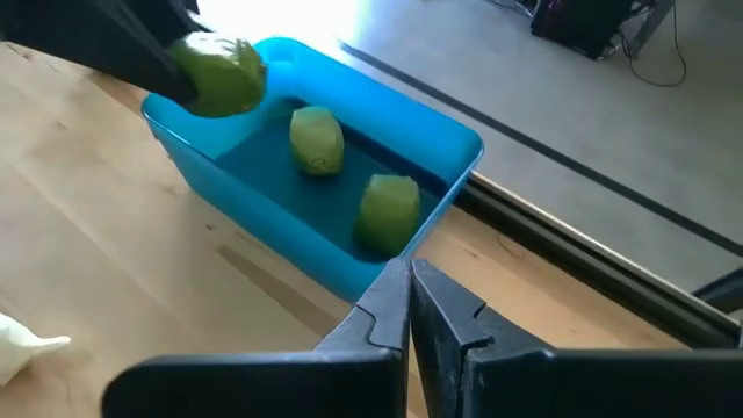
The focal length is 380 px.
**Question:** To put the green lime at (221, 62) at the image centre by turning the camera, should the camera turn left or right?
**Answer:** Left

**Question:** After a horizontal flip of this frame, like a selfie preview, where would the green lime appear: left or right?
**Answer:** Right

